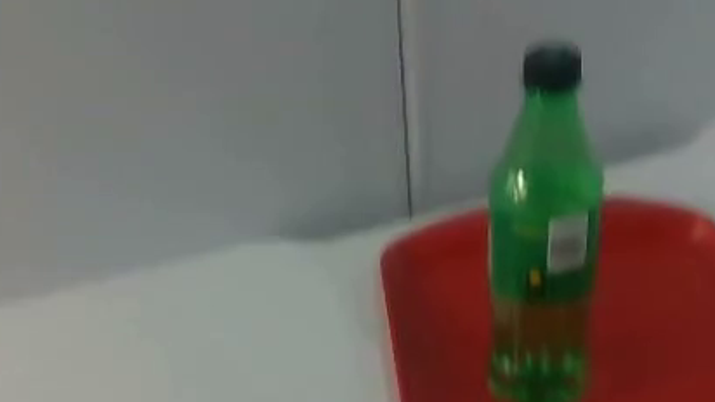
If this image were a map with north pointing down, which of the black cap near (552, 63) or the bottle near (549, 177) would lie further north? the bottle
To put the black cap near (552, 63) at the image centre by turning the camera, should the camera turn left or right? right
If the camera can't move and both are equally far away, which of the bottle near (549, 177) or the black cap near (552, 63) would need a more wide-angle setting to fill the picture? the bottle
